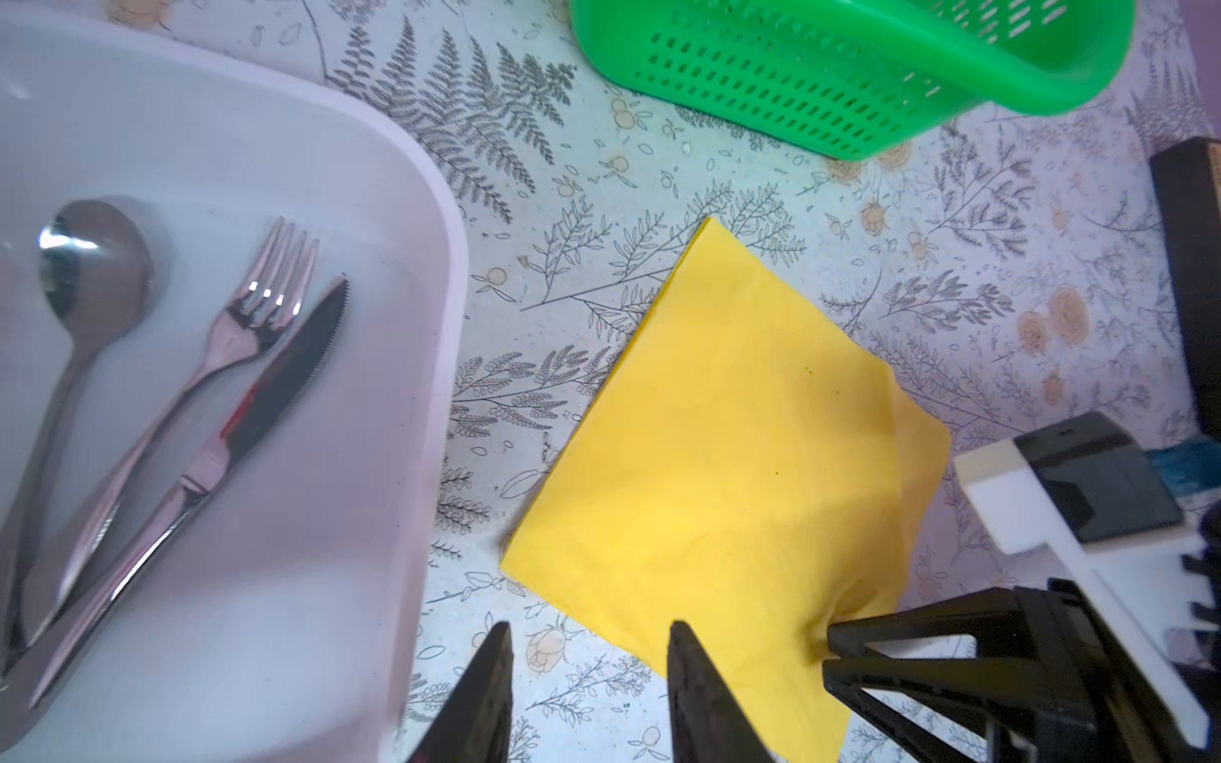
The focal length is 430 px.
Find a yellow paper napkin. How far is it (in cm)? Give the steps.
Location: (727, 430)
Edge pixels: (658, 673), (859, 346)
Size in pixels = √((859 − 658)² + (673 − 346)²) = 384 px
Real size ≈ 20.0 cm
Depth = focal length × real size / size in pixels = 430 × 20.0 / 384 = 22.4 cm
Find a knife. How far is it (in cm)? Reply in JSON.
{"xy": [277, 383], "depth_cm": 17.2}
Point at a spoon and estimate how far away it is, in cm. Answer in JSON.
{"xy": [86, 264], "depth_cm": 14.9}
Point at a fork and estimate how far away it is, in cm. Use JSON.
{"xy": [264, 304], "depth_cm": 17.6}
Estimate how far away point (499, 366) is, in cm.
19.8
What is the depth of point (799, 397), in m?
0.23
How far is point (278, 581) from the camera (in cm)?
16.8
